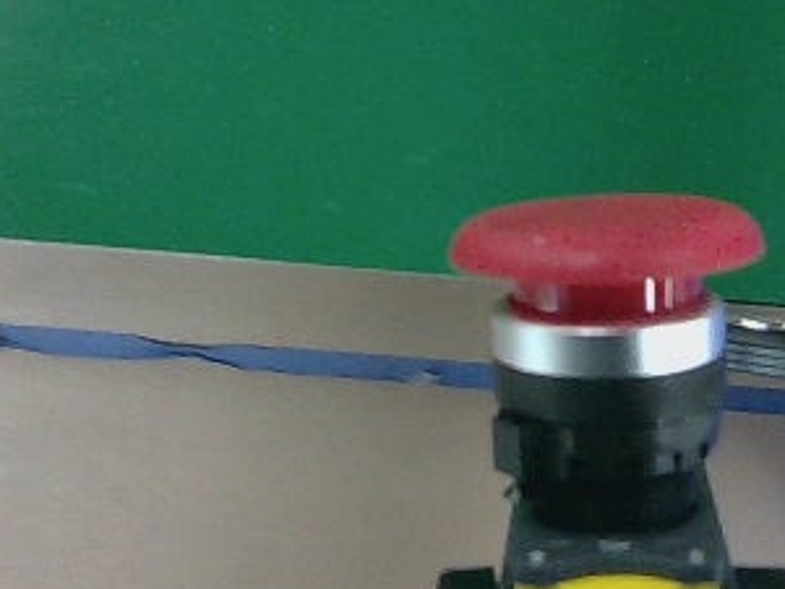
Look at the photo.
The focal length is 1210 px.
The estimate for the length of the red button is 4 centimetres.
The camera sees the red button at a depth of 15 centimetres.
